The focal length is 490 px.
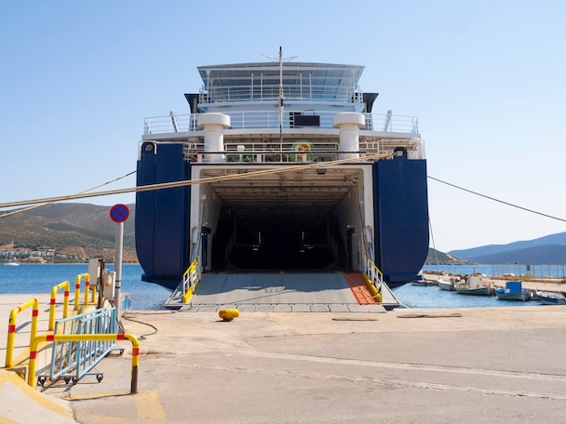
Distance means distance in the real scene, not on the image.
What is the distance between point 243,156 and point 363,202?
13.8 ft

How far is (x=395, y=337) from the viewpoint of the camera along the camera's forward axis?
30.0ft

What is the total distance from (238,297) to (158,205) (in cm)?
374

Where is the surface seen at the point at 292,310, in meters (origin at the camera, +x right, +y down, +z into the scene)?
(0.26, 2.59, 13.00)

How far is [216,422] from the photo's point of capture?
421 cm

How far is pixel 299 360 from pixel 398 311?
6.63 metres

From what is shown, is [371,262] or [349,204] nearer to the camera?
[371,262]

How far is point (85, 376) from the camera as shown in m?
5.92

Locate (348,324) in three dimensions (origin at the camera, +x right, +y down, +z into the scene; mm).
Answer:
(1447, 2472, 10873)

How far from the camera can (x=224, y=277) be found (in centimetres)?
1543

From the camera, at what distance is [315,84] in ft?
80.8

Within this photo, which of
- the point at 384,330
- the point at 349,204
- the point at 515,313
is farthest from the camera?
the point at 349,204

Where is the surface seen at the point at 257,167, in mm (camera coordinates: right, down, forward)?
(-774, -1339, 14911)

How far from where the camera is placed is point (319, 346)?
8190 mm

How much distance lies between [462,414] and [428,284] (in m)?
71.0

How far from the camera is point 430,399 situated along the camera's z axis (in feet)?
16.2

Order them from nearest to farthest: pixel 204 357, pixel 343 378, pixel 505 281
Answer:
pixel 343 378
pixel 204 357
pixel 505 281

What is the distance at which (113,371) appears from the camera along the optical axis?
6.26 m

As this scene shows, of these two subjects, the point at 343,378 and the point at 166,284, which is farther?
the point at 166,284

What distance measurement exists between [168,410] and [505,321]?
9.26m

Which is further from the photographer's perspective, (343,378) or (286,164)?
(286,164)

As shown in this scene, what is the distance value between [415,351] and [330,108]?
15981 mm

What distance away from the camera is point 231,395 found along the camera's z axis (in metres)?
5.13
